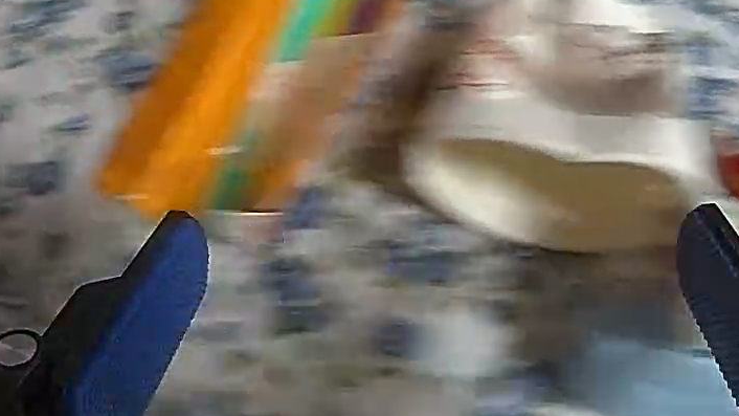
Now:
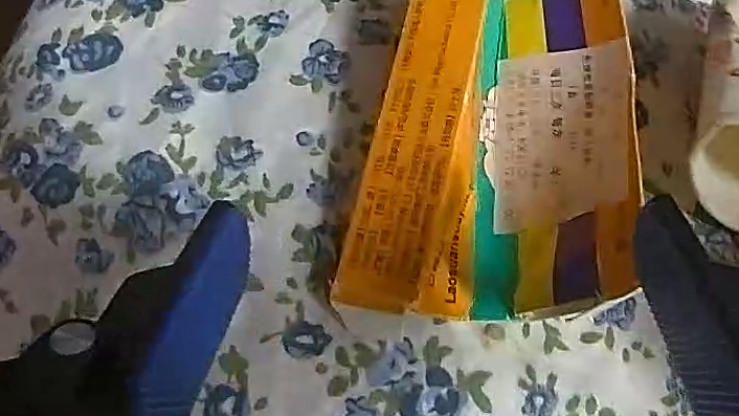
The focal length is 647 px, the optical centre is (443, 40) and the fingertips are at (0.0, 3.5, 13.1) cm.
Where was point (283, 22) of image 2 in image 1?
[84, 124]
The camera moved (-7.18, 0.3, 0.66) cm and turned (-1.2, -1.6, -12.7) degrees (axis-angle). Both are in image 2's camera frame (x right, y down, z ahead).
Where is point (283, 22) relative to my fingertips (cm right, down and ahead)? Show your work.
In image 1: (84, 124)
Lens distortion: too large to triangulate
Estimated depth ≈ 19.3 cm
Right of the camera = (x − centre x) × depth / focal length = (283 − 443) × 19.3 / 647 = -4.8 cm
Down from the camera = (y − centre y) × depth / focal length = (22 − 40) × 19.3 / 647 = -0.5 cm
From the fingertips = (right, down, depth) − fingertips = (-4.8, -0.5, 19.3) − (0.0, 3.5, 13.1) = (-4.8, -4.0, 6.2) cm
Would the fingertips close on that exact spot? no
